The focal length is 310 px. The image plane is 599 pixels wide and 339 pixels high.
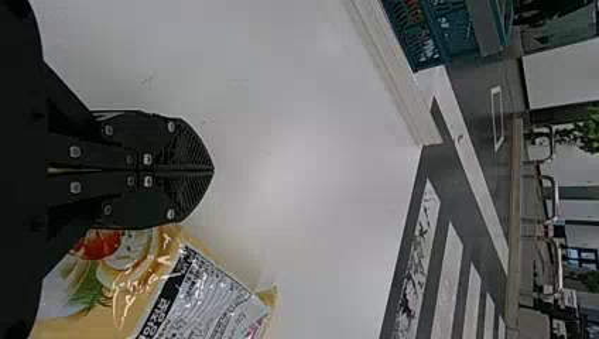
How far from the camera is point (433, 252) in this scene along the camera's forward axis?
2704 millimetres

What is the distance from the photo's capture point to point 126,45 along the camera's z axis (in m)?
0.21

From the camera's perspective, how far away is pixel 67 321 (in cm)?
14.9

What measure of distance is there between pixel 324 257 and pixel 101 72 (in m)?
0.28

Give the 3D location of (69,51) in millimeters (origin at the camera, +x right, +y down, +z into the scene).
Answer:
(-145, -72, 188)

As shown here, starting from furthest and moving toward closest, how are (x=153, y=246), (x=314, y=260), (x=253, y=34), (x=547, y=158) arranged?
(x=547, y=158), (x=314, y=260), (x=253, y=34), (x=153, y=246)

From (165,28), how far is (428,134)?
485 millimetres

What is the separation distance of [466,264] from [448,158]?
4.267ft

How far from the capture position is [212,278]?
0.657 ft

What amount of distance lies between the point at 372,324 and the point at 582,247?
14490mm

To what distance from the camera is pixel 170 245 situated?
18.5 cm

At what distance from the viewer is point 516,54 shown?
7747 mm

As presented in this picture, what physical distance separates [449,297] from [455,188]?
1126 millimetres

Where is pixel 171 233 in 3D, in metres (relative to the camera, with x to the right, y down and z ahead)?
(-0.082, 0.041, 0.189)

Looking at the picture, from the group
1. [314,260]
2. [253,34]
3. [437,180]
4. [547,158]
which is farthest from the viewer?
[547,158]

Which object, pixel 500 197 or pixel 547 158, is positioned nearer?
pixel 500 197

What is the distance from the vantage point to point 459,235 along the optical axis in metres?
3.36

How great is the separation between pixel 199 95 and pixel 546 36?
9873mm

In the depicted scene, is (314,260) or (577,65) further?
(577,65)

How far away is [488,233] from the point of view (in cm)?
441.6

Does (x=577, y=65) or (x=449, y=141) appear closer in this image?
(x=449, y=141)

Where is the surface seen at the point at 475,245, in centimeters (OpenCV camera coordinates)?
(214.2, 96.5, 381.9)

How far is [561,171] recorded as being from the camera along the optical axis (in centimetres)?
938.3
